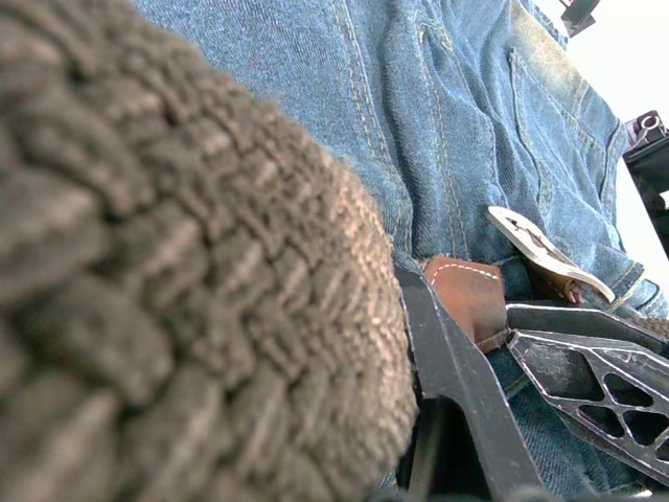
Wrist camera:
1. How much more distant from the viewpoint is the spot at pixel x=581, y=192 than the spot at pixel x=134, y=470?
25.7 cm.
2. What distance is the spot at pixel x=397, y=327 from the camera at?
6.4 cm.
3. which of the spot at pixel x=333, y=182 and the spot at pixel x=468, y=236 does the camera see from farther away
The spot at pixel x=468, y=236.
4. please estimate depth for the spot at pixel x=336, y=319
5.4 cm.
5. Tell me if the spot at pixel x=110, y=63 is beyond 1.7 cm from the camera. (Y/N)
Y.
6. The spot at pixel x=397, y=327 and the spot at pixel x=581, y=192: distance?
29.1 cm.
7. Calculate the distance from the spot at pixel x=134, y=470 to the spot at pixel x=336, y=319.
2.7 cm.
